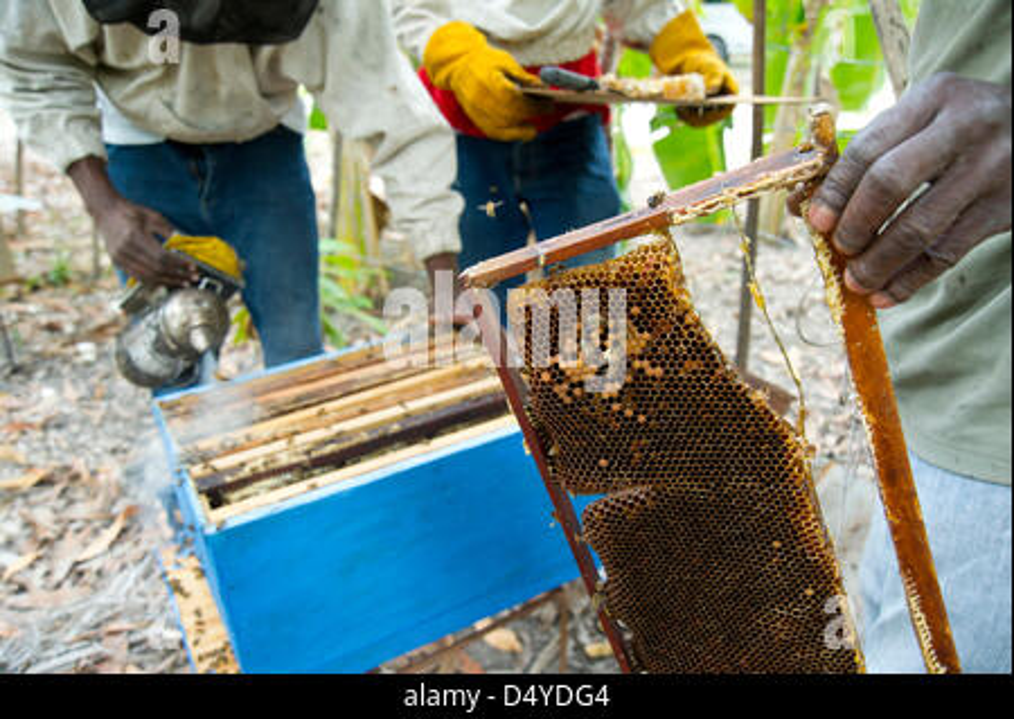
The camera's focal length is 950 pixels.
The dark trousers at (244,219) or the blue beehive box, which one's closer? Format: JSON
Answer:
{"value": "blue beehive box"}
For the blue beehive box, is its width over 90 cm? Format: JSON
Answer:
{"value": false}
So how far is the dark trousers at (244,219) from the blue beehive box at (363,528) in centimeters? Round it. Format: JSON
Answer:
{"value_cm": 71}
